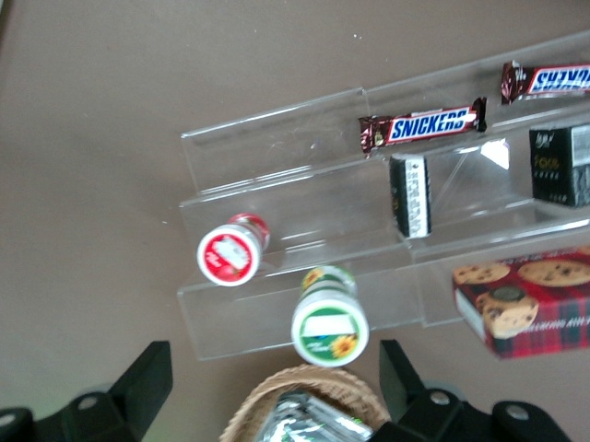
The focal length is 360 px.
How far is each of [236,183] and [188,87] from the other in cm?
13.7

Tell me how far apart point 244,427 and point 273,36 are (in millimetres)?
524

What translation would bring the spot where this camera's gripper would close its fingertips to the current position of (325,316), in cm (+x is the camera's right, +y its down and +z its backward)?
(2.9, 1.5, -10.1)

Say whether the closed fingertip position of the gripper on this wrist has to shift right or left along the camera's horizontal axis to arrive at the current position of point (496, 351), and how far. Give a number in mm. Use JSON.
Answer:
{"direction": "right", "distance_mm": 153}

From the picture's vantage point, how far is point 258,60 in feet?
1.453

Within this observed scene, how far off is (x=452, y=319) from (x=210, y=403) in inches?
15.66

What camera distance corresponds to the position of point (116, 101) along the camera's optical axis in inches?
18.30

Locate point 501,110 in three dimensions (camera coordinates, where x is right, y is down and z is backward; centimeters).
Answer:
(24.9, -13.7, -43.3)

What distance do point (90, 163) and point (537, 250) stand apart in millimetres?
537

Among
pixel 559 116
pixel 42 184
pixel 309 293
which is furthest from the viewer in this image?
pixel 42 184

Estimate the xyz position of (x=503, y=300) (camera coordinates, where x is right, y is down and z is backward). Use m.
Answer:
(0.149, 0.058, -0.257)

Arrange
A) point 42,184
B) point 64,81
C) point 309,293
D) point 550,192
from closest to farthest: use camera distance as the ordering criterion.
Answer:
point 309,293 < point 550,192 < point 64,81 < point 42,184

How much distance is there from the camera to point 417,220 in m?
0.330

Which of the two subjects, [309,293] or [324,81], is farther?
[324,81]

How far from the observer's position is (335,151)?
0.458m

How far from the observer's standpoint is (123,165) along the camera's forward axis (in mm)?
481

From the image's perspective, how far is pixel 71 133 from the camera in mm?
477

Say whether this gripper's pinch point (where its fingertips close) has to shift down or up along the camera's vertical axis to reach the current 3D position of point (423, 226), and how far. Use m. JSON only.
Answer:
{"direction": "up", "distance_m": 0.048}

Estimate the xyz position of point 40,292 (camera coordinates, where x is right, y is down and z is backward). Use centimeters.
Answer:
(-38.9, 10.7, -52.8)

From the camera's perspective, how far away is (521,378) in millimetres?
504

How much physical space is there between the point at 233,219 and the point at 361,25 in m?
0.282

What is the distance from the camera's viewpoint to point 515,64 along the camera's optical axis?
0.386m

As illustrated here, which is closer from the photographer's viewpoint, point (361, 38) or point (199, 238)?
point (361, 38)

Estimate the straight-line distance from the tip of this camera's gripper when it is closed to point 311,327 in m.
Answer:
0.107

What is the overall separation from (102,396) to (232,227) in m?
0.223

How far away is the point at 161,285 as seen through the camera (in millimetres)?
512
